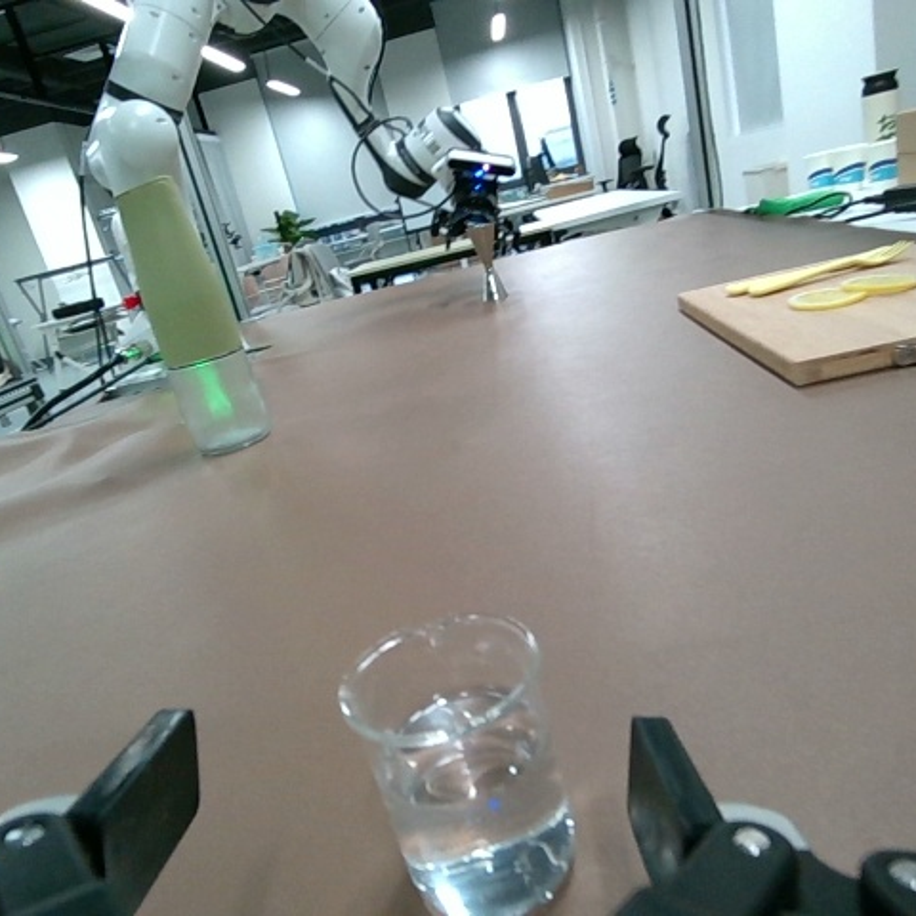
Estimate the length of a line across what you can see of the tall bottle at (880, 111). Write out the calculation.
Actual size ~ 13.9 cm
Edge pixels: (878, 72), (883, 141)
Apparent size = sqrt((883 - 878)**2 + (141 - 72)**2) = 69 px
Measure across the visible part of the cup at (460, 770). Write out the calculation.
Actual size ~ 4.3 cm
Edge pixels: (380, 787), (552, 752)
Apparent size = sqrt((552 - 380)**2 + (787 - 752)**2) = 176 px
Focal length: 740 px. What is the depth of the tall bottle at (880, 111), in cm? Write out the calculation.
Distance = focal length * actual size / apparent size = 740 * 13.9 / 69 = 149.1 cm
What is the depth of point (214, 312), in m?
0.642
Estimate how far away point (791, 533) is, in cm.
31.1
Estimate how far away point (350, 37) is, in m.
1.129
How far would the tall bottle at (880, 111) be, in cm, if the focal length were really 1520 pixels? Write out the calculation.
Distance = focal length * actual size / apparent size = 1520 * 13.9 / 69 = 306.2 cm
